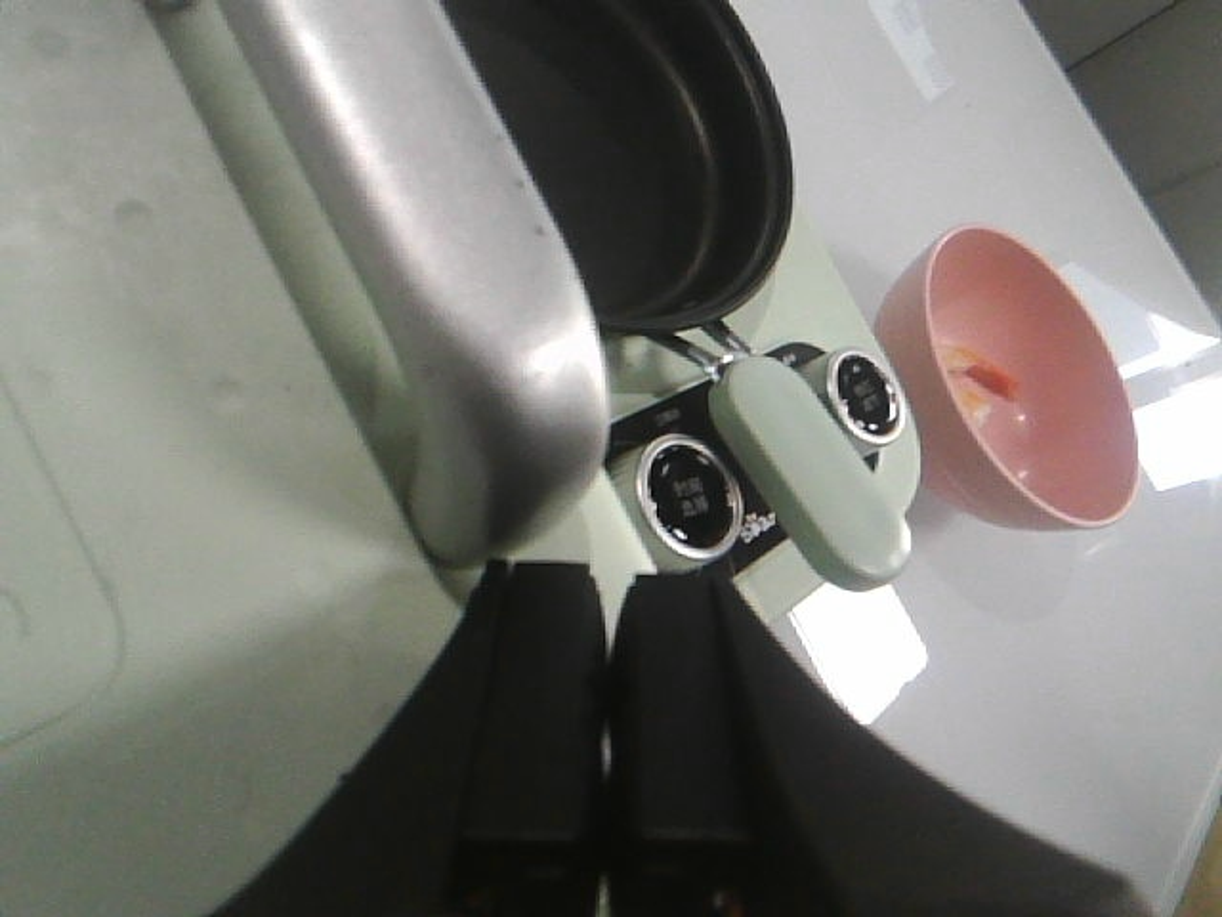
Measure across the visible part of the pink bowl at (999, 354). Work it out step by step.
True span ≈ 12.5 cm
Edge pixels: (959, 230), (1053, 527)
Apparent span = √((1053 - 959)² + (527 - 230)²) = 312 px
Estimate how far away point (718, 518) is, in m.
0.225
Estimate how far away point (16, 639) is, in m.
0.102
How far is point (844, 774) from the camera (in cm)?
7.4
